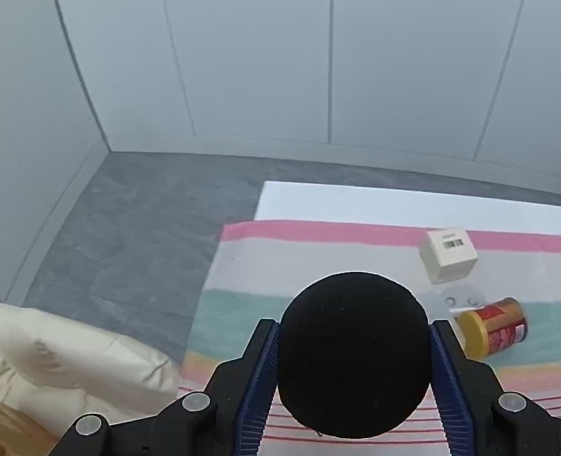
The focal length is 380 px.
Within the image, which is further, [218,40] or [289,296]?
[218,40]

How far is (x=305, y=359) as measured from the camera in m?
0.11

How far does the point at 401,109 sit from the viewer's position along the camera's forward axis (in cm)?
101.6

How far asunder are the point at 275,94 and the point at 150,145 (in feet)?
1.82

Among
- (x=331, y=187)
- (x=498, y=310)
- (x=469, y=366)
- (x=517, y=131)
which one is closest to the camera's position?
(x=469, y=366)

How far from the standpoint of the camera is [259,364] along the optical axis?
94mm

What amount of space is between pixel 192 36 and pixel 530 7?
91.1 cm

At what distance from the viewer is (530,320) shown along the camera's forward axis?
1.245 ft

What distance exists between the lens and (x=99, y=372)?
353mm

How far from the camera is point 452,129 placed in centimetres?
101.8

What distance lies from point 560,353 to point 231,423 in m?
0.45

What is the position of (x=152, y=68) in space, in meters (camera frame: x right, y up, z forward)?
(-0.426, 0.500, 1.086)

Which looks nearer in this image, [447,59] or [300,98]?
[447,59]

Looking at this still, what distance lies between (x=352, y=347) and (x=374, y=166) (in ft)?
3.81

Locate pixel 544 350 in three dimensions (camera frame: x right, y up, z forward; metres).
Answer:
(0.307, -0.149, 0.351)

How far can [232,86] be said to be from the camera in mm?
1090

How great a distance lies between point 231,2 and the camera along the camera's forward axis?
0.87 m

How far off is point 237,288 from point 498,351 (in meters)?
0.31

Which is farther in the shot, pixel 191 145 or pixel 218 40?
pixel 191 145

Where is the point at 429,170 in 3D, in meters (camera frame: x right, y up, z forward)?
(0.487, 0.192, 1.168)

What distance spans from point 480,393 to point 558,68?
1079 millimetres

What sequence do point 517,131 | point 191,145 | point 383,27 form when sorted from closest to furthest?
point 383,27
point 517,131
point 191,145

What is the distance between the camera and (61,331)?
358mm
